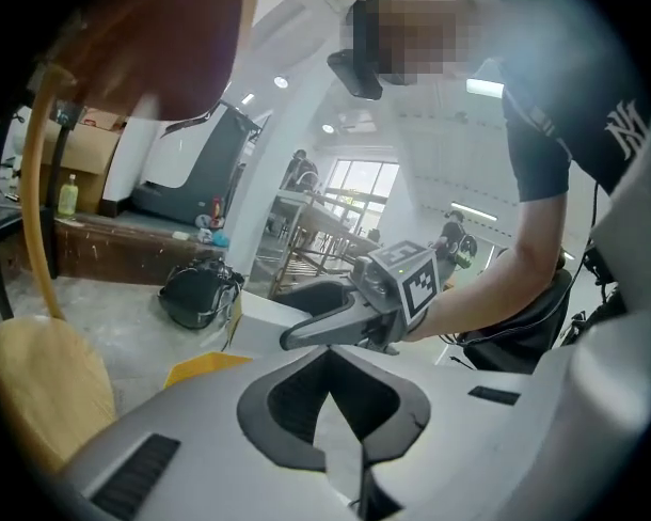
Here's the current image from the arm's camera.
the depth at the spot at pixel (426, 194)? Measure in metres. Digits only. 4.06
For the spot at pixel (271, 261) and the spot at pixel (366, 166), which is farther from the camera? spot at pixel (366, 166)
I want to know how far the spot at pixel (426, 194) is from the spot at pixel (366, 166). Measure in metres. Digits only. 3.03
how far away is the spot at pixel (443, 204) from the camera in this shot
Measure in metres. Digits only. 4.04
